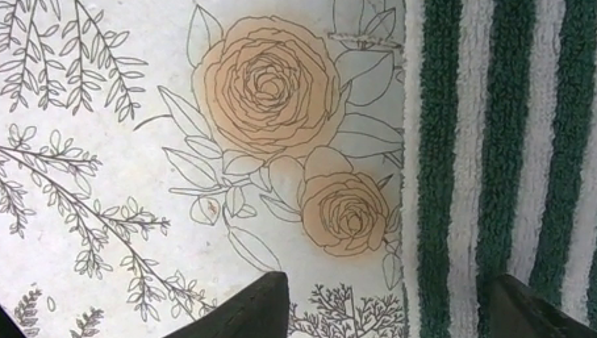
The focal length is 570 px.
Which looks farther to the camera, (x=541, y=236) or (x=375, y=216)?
(x=375, y=216)

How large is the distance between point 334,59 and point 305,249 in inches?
2.24

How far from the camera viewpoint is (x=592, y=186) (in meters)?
0.14

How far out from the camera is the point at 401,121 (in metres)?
0.16

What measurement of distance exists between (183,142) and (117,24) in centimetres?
3.5

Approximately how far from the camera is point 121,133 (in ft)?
0.57

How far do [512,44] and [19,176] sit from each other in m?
0.15

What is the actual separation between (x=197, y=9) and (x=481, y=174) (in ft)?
0.29

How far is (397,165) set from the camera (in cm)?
16.3

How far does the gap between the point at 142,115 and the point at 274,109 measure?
0.04m

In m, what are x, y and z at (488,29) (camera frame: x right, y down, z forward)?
(0.045, -0.033, 0.133)

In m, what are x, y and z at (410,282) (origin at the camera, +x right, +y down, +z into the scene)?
(0.033, 0.033, 0.160)

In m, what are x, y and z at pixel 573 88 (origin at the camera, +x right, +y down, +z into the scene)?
(0.068, -0.020, 0.133)

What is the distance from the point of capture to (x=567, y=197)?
14.1 cm

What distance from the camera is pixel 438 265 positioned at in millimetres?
153

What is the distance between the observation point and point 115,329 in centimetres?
19.3

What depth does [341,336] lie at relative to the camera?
0.593 feet

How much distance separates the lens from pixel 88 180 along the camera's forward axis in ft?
0.59

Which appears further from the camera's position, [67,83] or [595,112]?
[67,83]

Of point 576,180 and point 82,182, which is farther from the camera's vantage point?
point 82,182

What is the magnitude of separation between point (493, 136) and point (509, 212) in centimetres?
2.1

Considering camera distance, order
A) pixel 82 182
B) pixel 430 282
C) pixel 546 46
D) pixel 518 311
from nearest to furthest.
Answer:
pixel 518 311 → pixel 546 46 → pixel 430 282 → pixel 82 182

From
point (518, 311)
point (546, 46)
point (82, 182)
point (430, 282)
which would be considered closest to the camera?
point (518, 311)
